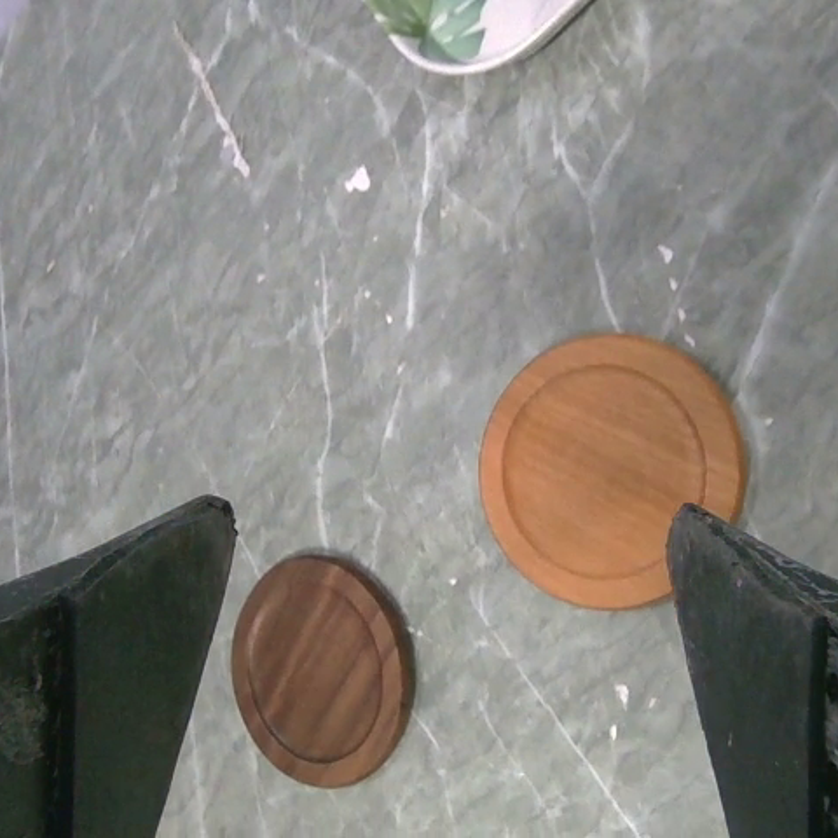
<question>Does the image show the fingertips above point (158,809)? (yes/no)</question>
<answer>Yes</answer>
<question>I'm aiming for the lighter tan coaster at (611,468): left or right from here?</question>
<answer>Right</answer>
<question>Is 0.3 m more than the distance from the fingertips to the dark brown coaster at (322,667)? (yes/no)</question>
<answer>Yes</answer>
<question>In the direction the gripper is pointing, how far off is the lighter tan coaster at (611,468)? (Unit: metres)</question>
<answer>0.063 m</answer>
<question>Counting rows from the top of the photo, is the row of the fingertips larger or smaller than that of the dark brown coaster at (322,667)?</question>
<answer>Smaller</answer>
